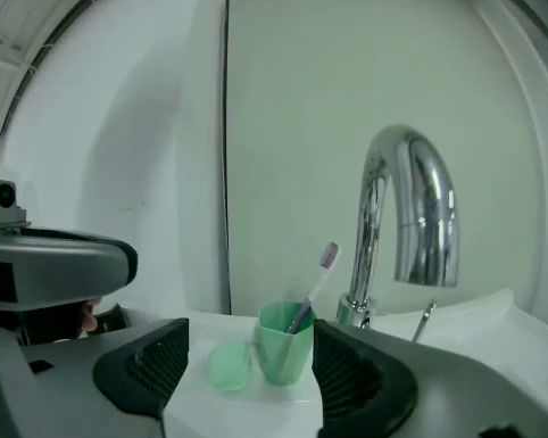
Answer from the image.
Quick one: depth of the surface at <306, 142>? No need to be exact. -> The camera is 38 centimeters from the surface at <306, 142>.
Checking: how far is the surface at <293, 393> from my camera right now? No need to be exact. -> I'd estimate 15 centimeters.
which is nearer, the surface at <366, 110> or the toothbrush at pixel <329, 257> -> The nearer one is the toothbrush at pixel <329, 257>.
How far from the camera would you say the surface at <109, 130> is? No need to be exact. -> 26 centimeters, roughly.
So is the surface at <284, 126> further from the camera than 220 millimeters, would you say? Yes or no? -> Yes.
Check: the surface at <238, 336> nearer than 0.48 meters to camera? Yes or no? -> Yes.
